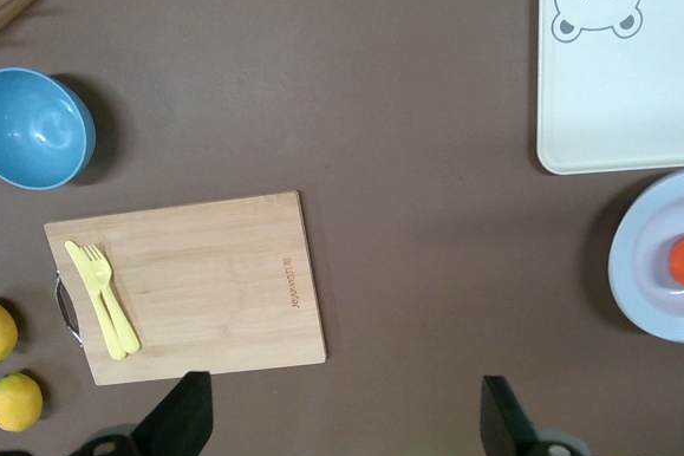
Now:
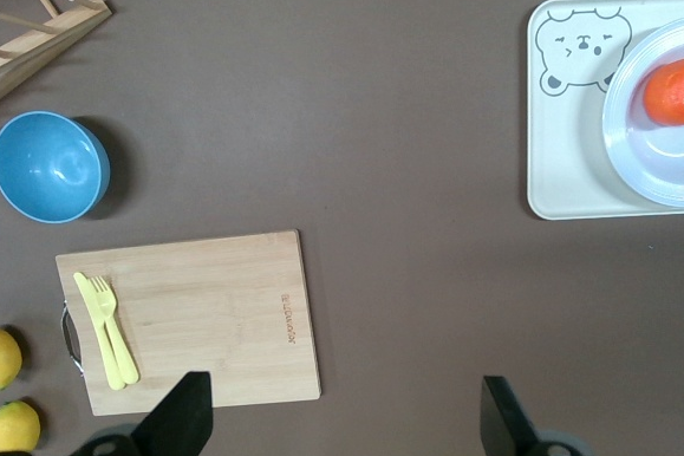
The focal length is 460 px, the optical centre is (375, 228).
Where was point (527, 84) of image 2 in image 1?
[538, 30]
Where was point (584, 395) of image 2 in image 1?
[591, 351]
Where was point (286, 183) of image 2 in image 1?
[284, 142]
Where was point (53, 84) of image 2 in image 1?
[26, 38]
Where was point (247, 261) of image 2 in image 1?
[246, 225]
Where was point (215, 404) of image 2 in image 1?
[220, 371]
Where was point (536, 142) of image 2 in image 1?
[547, 92]
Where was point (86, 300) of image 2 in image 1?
[80, 270]
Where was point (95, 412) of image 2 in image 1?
[97, 382]
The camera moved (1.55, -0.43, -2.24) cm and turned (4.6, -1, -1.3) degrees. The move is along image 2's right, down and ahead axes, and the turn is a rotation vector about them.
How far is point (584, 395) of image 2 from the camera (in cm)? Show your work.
In image 1: (591, 351)
Lens distortion: small
Corrected for the turn = (591, 351) rotated by (-4.6, 1, 1.3) degrees = (603, 398)
Disparity in x = 603 - 584 = 19 px
Pixels from centre = 603 - 375 = 228 px
Depth = (focal length * move right - pixels from centre * move ahead) / disparity = (460 * 1.55 - 228 * (-2.24)) / 19 = (713 - (-510.72)) / 19 = 1223.72 / 19 = 64.4 cm
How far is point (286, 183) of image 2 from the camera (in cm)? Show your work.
In image 1: (284, 142)
Lens distortion: small
Corrected for the turn = (284, 142) rotated by (-4.6, 1, 1.3) degrees = (295, 178)
Disparity in x = 295 - 286 = 9 px, too small to triangulate
Estimated depth ≈ 59.3 cm
